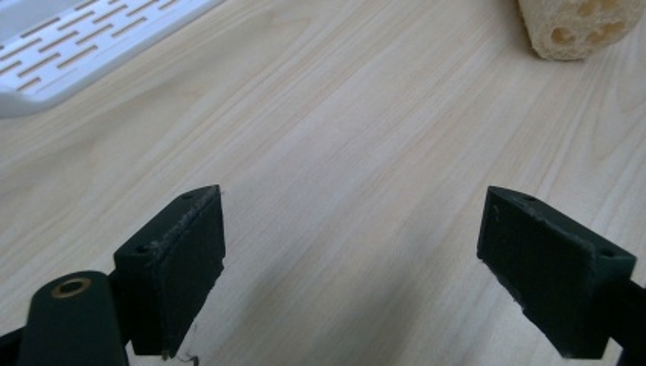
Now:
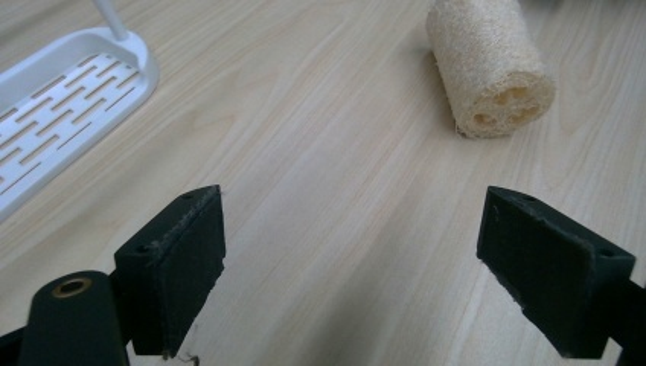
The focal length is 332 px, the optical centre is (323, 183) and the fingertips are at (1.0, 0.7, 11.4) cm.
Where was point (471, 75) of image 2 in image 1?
out of view
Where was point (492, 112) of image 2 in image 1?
[574, 25]
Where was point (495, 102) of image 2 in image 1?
[580, 13]
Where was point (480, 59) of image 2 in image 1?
out of view
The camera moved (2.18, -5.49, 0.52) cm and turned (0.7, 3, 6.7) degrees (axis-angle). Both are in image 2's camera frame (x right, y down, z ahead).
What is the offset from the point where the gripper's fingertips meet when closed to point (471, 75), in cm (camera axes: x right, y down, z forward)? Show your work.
Match in image 1: out of view, so can't triangulate
Depth ≈ 16.2 cm
Right of the camera = (x - centre x) · depth / focal length = (471 - 323) · 16.2 / 332 = 7.2 cm
Down from the camera = (y - centre y) · depth / focal length = (75 - 183) · 16.2 / 332 = -5.3 cm
From the fingertips = (right, down, depth) - fingertips = (7.2, -5.3, 16.2) - (1.0, 0.7, 11.4) = (6.2, -6.0, 4.8) cm
If I closed now, would that point be between the fingertips? no
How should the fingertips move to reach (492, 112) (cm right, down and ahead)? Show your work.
Match in image 1: (574, 25)
Lens distortion: small
Corrected for the turn = (574, 25) rotated by (-0.7, -3, -6.7) degrees = (528, 9)
Disparity in y = 9 - 112 = -103 px
Pixels from centre = 9 - 183 = -174 px
Depth = (focal length · move down - pixels from centre · move ahead) / disparity = (332 · (-5.49) - (-174) · 0.52) / (-103) = (-1822.68 - (-90.48)) / (-103) = -1732.2 / (-103) = 16.8 cm
Right of the camera = (x - centre x) · depth / focal length = (492 - 323) · 16.8 / 332 = 8.6 cm
Down from the camera = (y - centre y) · depth / focal length = (112 - 183) · 16.8 / 332 = -3.6 cm
From the fingertips = (right, down, depth) - fingertips = (8.6, -3.6, 16.8) - (1.0, 0.7, 11.4) = (7.6, -4.3, 5.4) cm
If I closed now, would that point be between the fingertips? no
